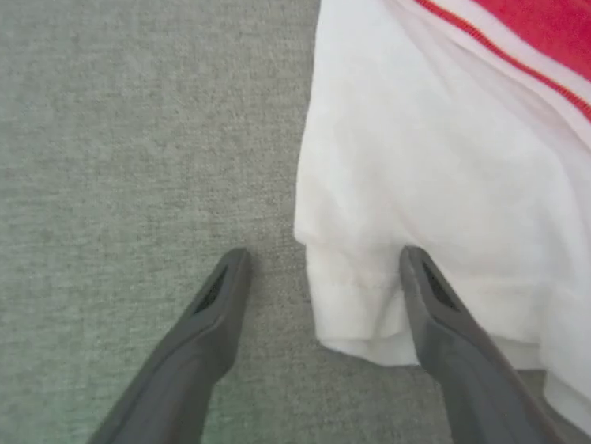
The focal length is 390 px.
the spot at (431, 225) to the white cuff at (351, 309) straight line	0.03 m
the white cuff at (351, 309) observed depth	0.10 m
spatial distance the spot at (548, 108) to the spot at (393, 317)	0.08 m
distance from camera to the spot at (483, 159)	0.11 m
